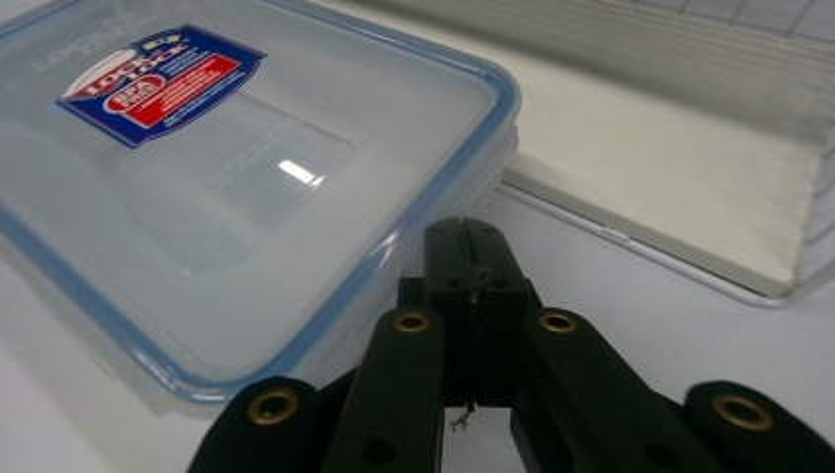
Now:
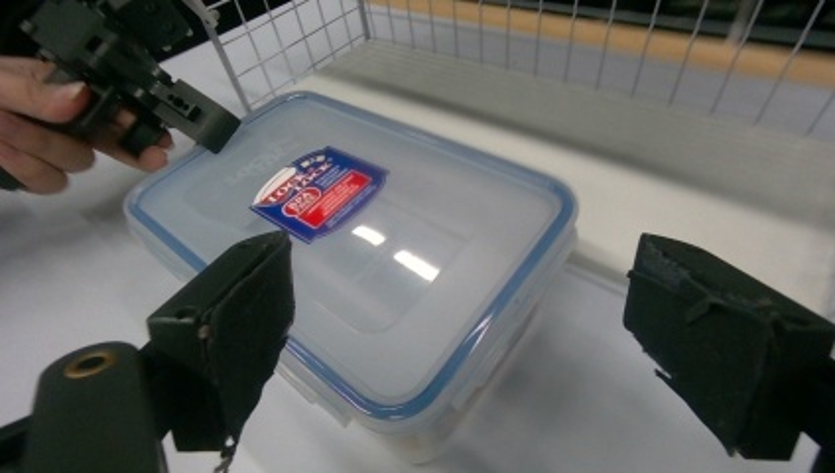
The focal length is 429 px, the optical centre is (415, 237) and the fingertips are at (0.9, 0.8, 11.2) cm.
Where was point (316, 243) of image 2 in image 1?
[144, 147]
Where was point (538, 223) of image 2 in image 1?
[465, 119]
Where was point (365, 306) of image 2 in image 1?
[207, 232]
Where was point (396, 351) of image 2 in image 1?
[245, 297]
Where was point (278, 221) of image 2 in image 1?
[95, 120]
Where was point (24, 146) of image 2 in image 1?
out of view
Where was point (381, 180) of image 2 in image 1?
[252, 65]
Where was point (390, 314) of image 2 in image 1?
[243, 241]
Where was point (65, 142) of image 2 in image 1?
out of view
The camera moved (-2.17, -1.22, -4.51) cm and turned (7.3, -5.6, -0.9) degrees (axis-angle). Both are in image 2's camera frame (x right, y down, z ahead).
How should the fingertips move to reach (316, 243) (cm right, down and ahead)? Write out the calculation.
Same point in image 1: (144, 147)
Lens distortion: small
Without the rotation = (144, 147) rotated by (-7.3, 5.6, 0.9) degrees = (205, 203)
Shift in x = 205 - 316 = -111 px
Pixels from centre = 205 - 415 = -210 px
Depth = (focal length * move right - pixels from centre * move ahead) / shift = (429 * (-2.17) - (-210) * (-4.51)) / (-111) = (-930.93 - 947.1) / (-111) = -1878.03 / (-111) = 16.9 cm
Right of the camera = (x - centre x) * depth / focal length = (316 - 415) * 16.9 / 429 = -3.9 cm
Down from the camera = (y - centre y) * depth / focal length = (243 - 237) * 16.9 / 429 = 0.2 cm
From the fingertips = (right, down, depth) - fingertips = (-3.9, 0.2, 16.9) - (0.9, 0.8, 11.2) = (-4.8, -0.6, 5.7) cm
Would the fingertips close on that exact spot? no
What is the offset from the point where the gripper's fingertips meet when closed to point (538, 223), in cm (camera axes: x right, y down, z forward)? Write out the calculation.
Same point in image 1: (465, 119)
Lens distortion: small
Without the rotation = (465, 119) rotated by (-7.3, 5.6, 0.9) degrees = (508, 176)
Shift in y = 176 - 223 = -47 px
Pixels from centre = 176 - 237 = -61 px
Depth = (focal length * move down - pixels from centre * move ahead) / shift = (429 * (-1.22) - (-61) * (-4.51)) / (-47) = (-523.38 - 275.11) / (-47) = -798.49 / (-47) = 17.0 cm
Right of the camera = (x - centre x) * depth / focal length = (538 - 415) * 17.0 / 429 = 4.9 cm
Down from the camera = (y - centre y) * depth / focal length = (223 - 237) * 17.0 / 429 = -0.6 cm
From the fingertips = (right, down, depth) - fingertips = (4.9, -0.6, 17.0) - (0.9, 0.8, 11.2) = (4.0, -1.4, 5.8) cm
Would the fingertips close on that exact spot? no
